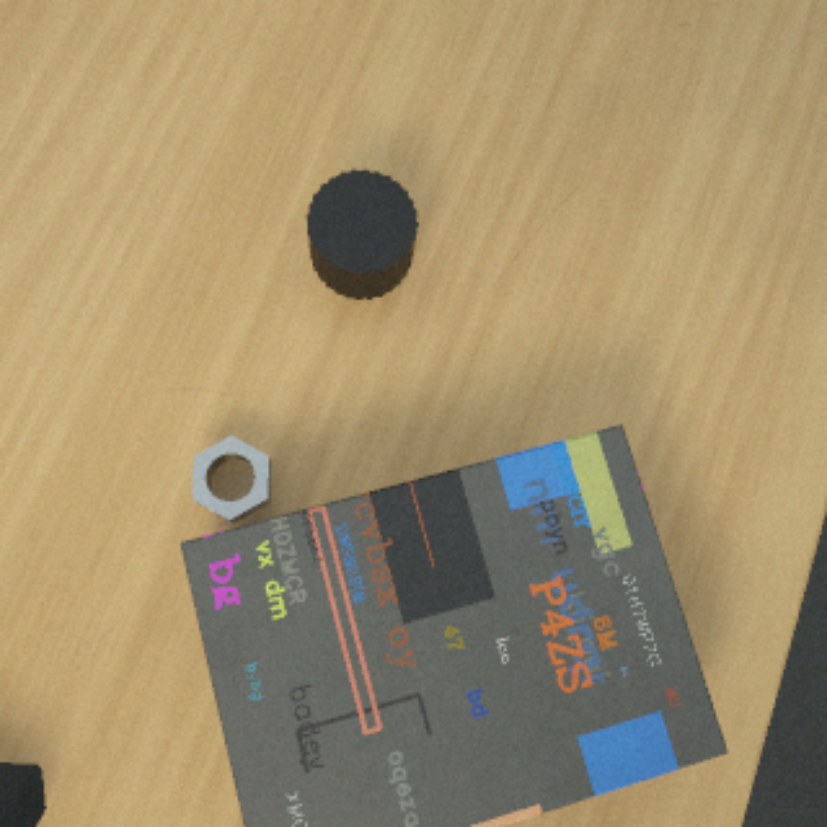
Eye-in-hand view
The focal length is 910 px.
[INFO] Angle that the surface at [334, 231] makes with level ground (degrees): 0°
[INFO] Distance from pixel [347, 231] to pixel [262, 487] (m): 0.071 metres
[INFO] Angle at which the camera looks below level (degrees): 78°
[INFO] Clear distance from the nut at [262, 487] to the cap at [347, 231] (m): 0.050 metres
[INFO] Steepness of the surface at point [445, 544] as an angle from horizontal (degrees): 0°
